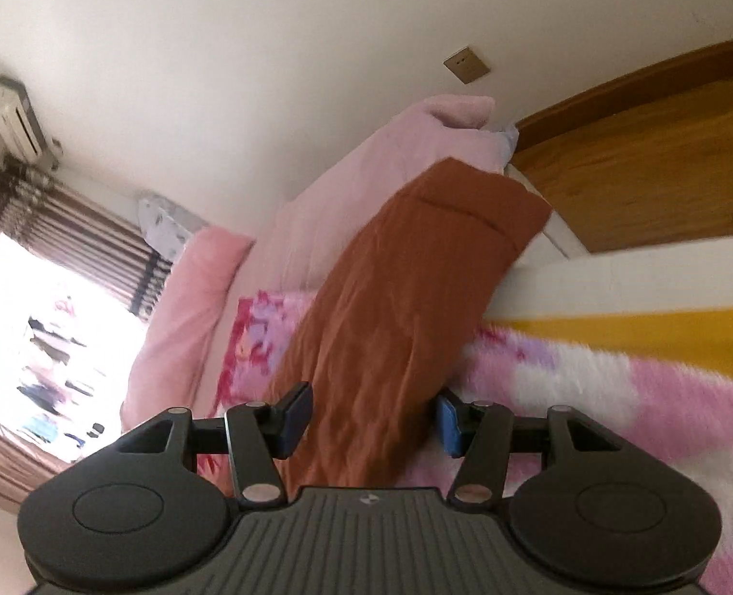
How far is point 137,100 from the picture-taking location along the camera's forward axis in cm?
110.4

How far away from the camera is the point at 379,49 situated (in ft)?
2.416

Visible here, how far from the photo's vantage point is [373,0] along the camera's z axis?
0.599m

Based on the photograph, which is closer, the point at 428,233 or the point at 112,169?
the point at 428,233

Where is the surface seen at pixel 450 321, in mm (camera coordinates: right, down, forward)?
(33, 10, 140)

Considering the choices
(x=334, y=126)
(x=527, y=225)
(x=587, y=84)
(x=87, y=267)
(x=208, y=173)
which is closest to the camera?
(x=527, y=225)

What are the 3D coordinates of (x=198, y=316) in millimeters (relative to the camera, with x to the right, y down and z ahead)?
(-356, 40, 703)

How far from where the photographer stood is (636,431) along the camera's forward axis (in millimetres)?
78

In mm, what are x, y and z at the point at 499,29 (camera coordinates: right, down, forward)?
(288, -588, 580)

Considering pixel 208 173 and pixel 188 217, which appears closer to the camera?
pixel 208 173

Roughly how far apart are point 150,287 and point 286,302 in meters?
2.291

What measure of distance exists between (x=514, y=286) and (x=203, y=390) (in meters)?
0.621

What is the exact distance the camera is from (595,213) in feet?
2.045

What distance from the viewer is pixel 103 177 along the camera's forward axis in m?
1.908

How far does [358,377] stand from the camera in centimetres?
15.7

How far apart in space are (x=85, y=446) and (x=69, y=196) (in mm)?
1924

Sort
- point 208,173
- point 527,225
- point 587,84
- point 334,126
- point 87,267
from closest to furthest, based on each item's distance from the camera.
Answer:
1. point 527,225
2. point 587,84
3. point 334,126
4. point 208,173
5. point 87,267

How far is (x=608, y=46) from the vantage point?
493mm

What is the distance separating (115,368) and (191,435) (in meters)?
3.187

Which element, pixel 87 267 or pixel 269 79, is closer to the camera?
pixel 269 79

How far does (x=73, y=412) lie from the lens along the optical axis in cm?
219.6

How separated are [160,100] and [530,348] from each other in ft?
5.027

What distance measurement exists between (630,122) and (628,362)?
2.771ft
